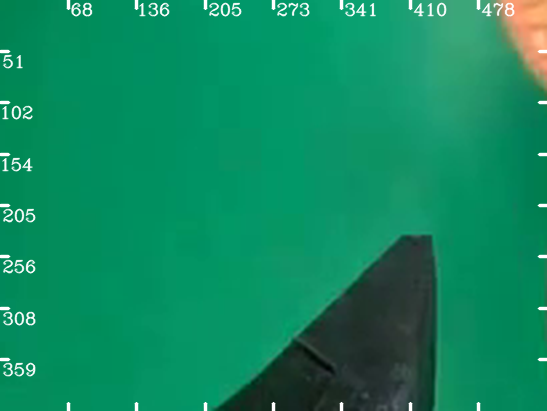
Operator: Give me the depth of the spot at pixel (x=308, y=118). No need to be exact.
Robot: It's about 34 centimetres away.
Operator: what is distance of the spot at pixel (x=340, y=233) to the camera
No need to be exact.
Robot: Depth: 32 centimetres.
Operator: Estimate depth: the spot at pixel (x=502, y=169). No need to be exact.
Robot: The camera is 32 centimetres from the spot at pixel (x=502, y=169).
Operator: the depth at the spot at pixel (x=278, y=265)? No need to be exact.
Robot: Around 32 centimetres.
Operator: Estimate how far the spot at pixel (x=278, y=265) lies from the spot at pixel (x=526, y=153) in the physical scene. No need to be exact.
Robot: Roughly 10 centimetres.
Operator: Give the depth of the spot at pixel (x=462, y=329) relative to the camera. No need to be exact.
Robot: That's 30 centimetres.
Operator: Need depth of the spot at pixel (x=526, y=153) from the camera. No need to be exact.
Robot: Depth: 32 centimetres.
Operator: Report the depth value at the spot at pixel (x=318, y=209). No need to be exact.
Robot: Its depth is about 33 centimetres.
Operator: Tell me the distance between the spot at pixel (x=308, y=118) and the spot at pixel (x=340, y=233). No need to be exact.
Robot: Looks like 5 centimetres.
